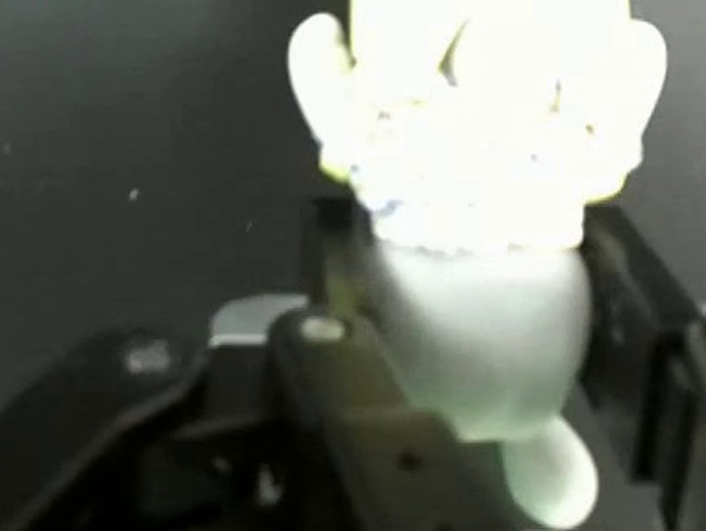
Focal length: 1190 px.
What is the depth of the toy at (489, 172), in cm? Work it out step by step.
True span ≈ 4.1 cm
Edge pixels: (319, 144), (616, 193)
Span in pixels = sqrt((616 - 319)^2 + (193 - 144)^2) = 301 px
Depth = focal length * true span / span in pixels = 1190 * 4.1 / 301 = 16.2 cm
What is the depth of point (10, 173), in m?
0.196
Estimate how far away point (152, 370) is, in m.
0.117
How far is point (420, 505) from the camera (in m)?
0.092
